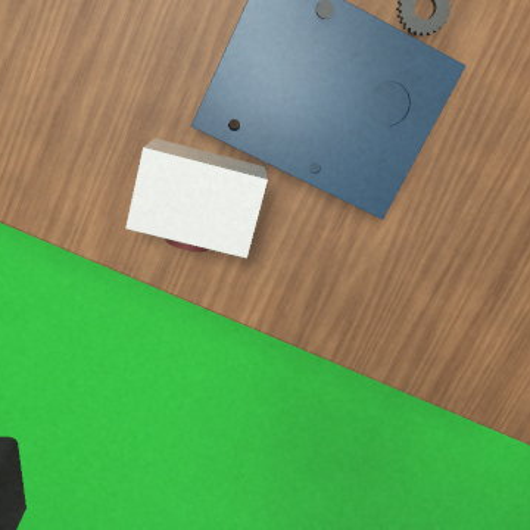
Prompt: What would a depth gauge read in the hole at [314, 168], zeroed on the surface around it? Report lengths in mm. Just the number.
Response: 5

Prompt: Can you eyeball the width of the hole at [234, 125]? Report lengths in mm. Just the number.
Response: 8

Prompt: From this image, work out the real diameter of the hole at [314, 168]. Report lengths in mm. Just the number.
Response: 8

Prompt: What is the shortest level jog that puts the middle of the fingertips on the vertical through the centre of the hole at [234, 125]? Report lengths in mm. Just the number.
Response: 41

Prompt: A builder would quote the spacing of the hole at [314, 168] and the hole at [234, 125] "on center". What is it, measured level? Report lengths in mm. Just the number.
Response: 65

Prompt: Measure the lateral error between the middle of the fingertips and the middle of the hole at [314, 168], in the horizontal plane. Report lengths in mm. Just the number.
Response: 40

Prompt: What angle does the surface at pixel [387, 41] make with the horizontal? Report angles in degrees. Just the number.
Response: 0

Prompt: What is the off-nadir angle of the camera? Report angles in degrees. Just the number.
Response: 16

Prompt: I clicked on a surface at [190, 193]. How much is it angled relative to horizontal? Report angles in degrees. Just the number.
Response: 0

